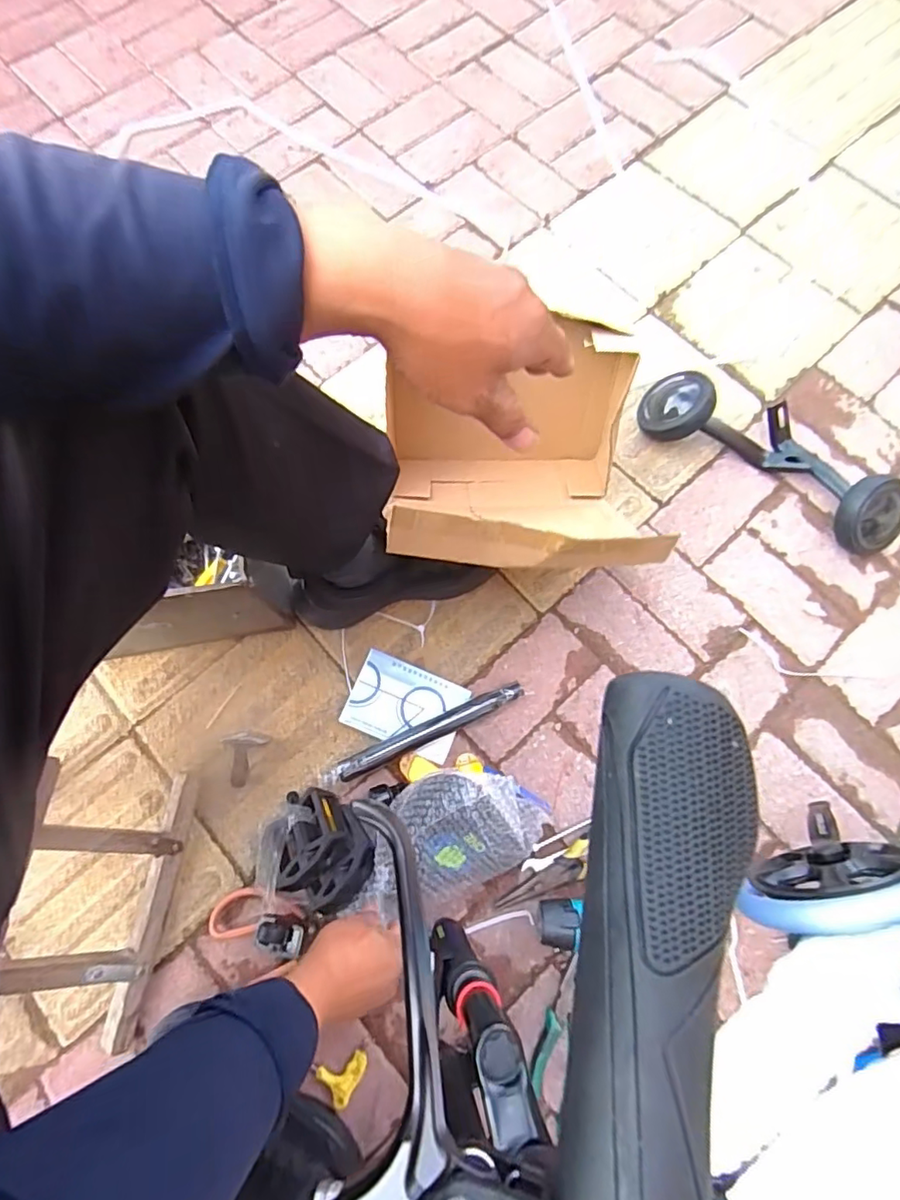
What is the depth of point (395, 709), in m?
0.711
